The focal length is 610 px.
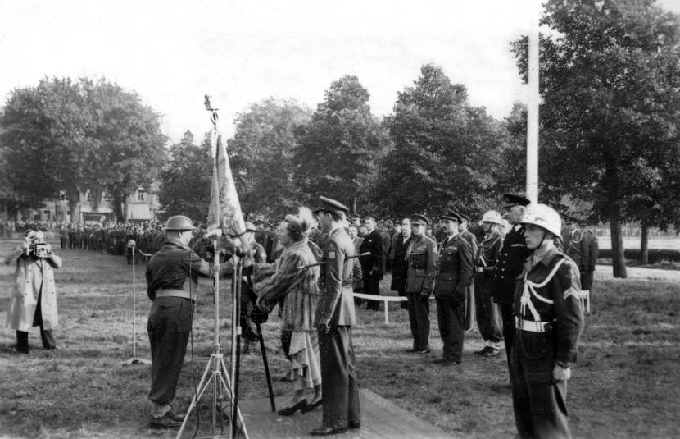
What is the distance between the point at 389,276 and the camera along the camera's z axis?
19844 mm

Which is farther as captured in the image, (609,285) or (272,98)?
(272,98)

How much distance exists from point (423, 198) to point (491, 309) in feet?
87.5

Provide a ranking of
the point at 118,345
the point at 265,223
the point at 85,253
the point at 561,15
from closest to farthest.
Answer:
the point at 118,345
the point at 561,15
the point at 265,223
the point at 85,253

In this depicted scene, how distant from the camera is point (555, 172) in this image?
69.0 ft

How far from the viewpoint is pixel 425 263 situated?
29.6 ft

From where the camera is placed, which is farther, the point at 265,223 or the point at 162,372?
the point at 265,223

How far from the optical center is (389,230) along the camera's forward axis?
2088 cm

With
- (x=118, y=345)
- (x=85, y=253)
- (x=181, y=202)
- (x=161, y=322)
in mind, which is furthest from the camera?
(x=181, y=202)

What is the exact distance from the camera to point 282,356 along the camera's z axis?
8.73 metres

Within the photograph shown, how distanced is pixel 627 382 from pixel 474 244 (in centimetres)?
309

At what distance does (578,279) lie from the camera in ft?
13.5

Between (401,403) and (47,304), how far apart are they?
5.67 meters

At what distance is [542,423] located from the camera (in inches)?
161

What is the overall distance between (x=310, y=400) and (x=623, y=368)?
13.9 ft

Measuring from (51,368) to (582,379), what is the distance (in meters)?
6.66

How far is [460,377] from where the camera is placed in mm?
7445

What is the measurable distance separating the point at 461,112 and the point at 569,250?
23502 millimetres

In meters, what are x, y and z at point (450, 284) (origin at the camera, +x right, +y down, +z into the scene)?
(1.48, 0.87, 8.23)

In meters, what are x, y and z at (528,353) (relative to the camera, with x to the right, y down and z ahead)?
(1.29, 0.91, 4.17)

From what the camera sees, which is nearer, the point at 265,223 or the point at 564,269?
the point at 564,269

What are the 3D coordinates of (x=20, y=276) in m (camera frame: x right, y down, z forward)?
(-4.68, 0.83, 8.94)

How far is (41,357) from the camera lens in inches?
341
